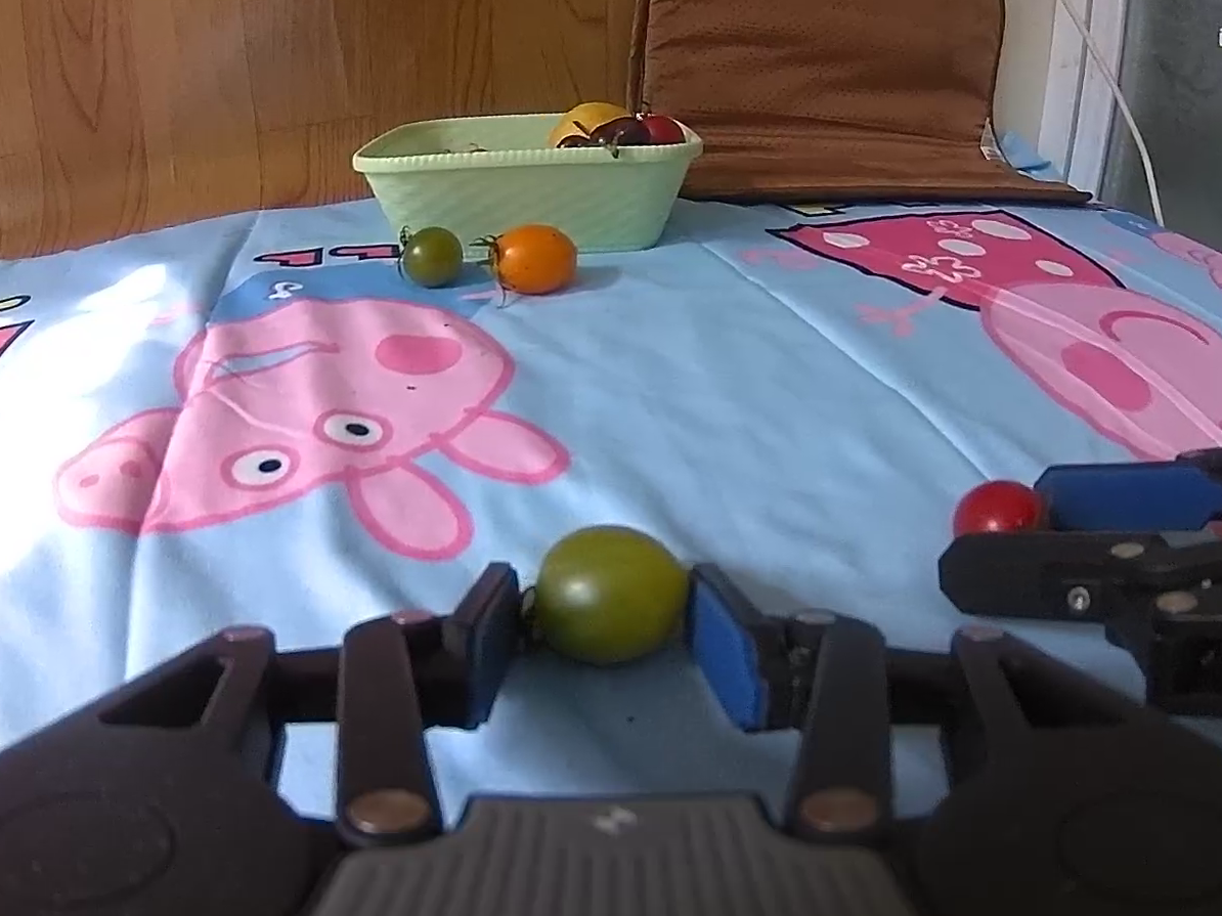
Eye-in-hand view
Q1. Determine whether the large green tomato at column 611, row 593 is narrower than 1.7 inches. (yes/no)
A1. yes

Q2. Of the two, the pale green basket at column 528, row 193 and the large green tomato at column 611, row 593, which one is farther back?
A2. the pale green basket

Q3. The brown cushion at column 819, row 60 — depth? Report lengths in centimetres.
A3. 57.1 centimetres

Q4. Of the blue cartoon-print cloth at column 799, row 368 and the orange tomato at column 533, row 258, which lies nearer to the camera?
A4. the blue cartoon-print cloth

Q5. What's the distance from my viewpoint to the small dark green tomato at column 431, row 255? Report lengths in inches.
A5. 12.5 inches

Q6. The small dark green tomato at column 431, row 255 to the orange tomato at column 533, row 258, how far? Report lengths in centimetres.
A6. 4.7 centimetres

